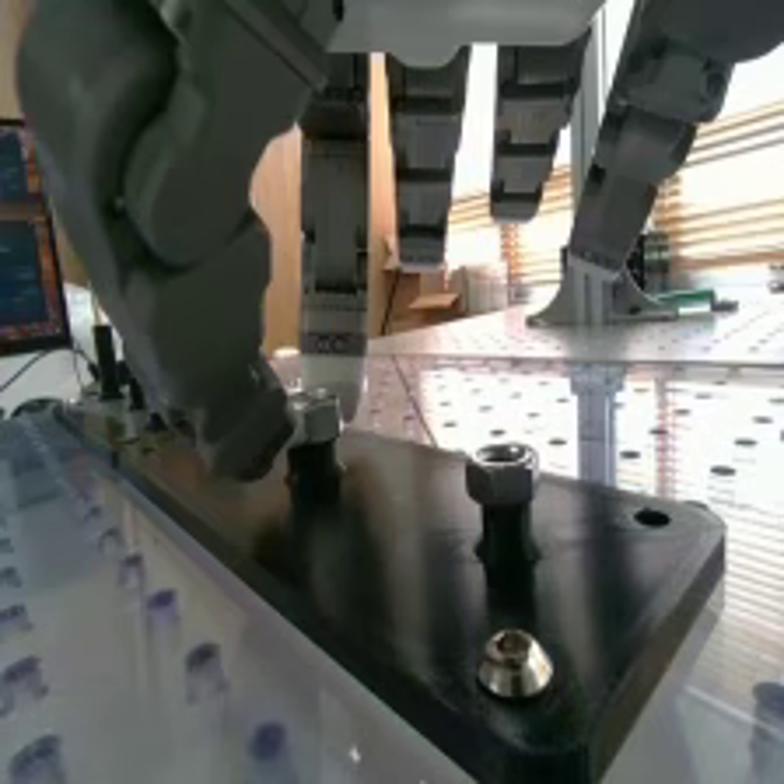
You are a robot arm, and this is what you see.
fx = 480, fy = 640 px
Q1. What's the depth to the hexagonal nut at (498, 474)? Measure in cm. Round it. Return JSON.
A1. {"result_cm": 8}

